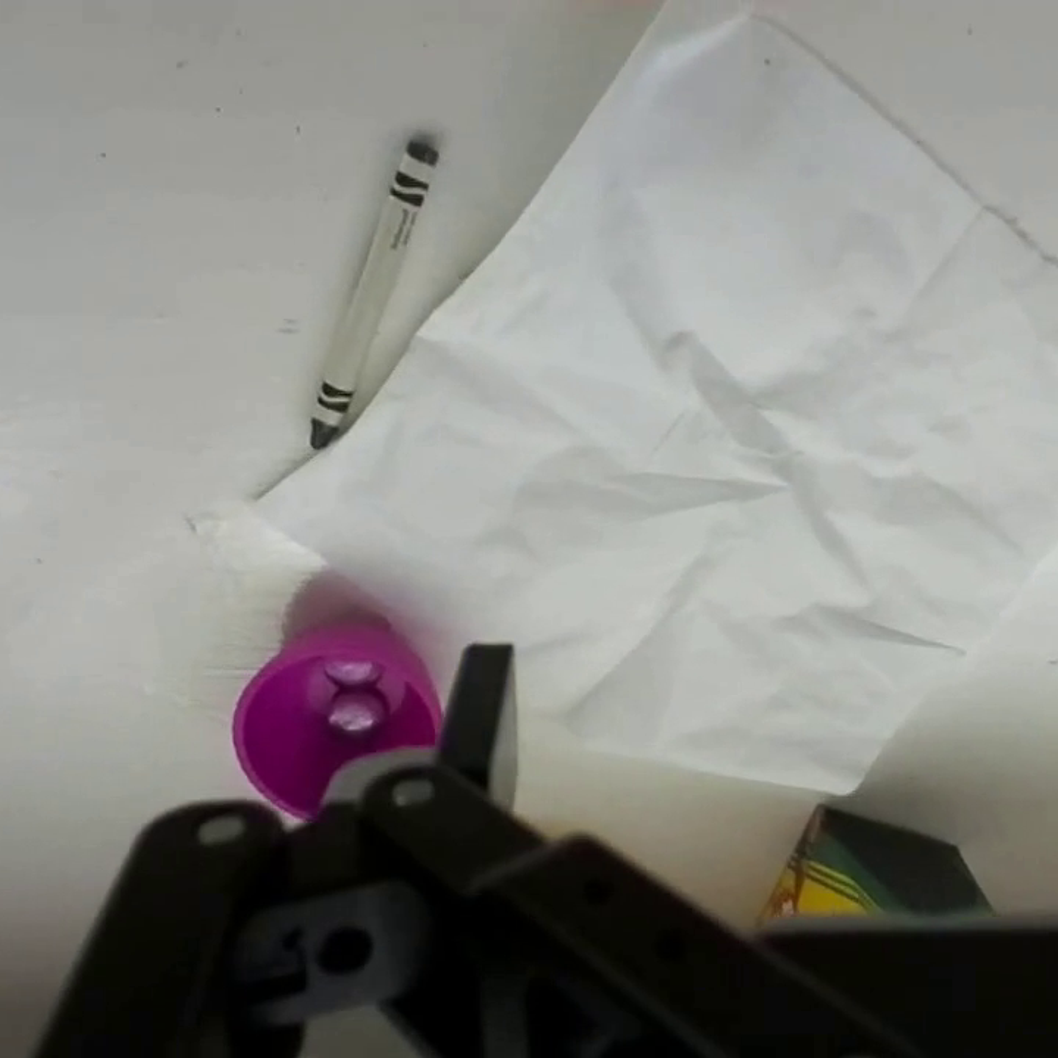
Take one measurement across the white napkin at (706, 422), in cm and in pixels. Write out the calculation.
Physical size ≈ 19.6 cm
Edges: (495, 250), (975, 641)
Apparent size = √((975 − 495)² + (641 − 250)²) = 619 px
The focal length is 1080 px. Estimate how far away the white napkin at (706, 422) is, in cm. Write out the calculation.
Depth = focal length × physical size ÷ apparent size = 1080 × 19.6 ÷ 619 = 34.2 cm
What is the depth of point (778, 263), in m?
0.303
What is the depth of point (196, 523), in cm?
32.0
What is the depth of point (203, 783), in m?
0.353
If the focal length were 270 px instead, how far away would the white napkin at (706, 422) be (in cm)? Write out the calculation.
Depth = focal length × physical size ÷ apparent size = 270 × 19.6 ÷ 619 = 8.5 cm
